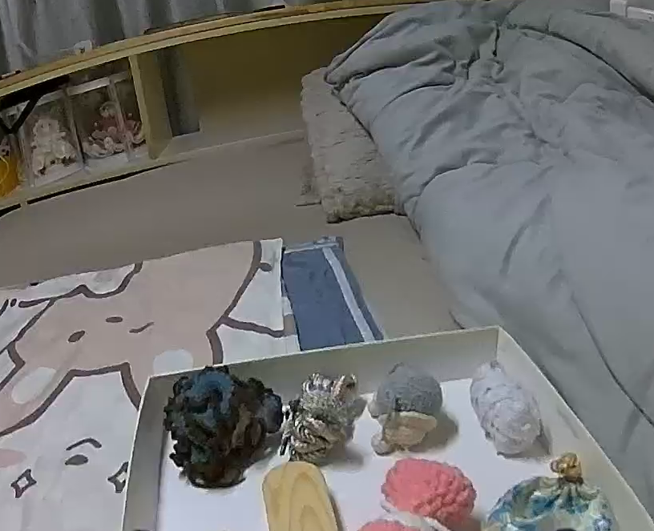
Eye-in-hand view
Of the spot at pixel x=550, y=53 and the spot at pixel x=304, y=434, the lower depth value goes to the spot at pixel x=304, y=434.
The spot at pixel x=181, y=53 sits 144.1 cm from the camera.
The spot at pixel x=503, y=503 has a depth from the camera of 33.9 cm.
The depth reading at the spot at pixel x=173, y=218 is 101.8 cm.
